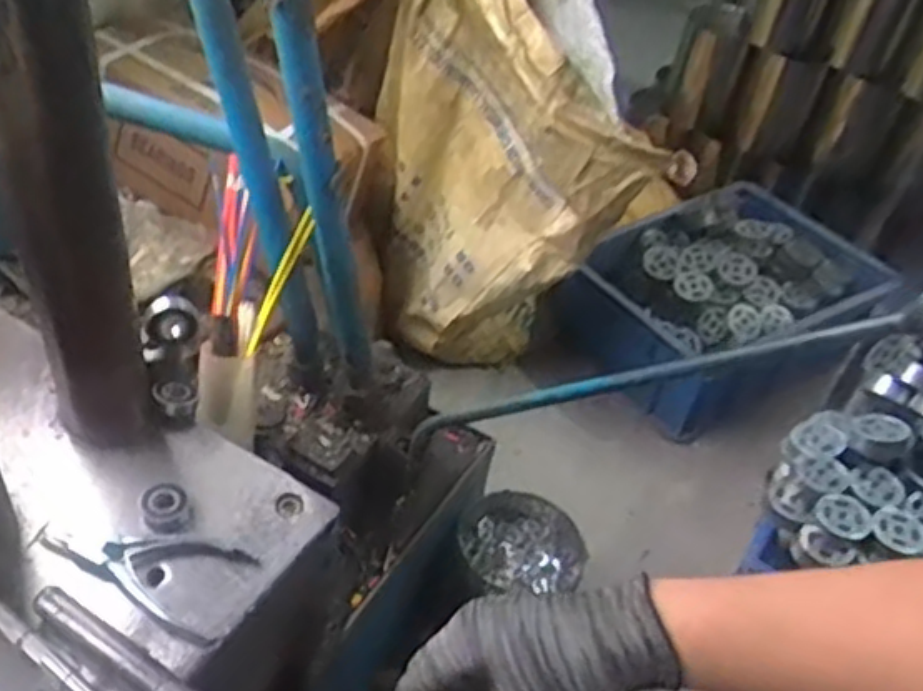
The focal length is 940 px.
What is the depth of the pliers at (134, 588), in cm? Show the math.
Opposite edges: (35, 537), (219, 639)
Actual size parallel to the image plane ≈ 13.5 cm
Apparent size = √((219 − 35)² + (639 − 537)²) = 210 px
Distance = focal length × actual size ÷ apparent size = 940 × 13.5 ÷ 210 = 60.4 cm
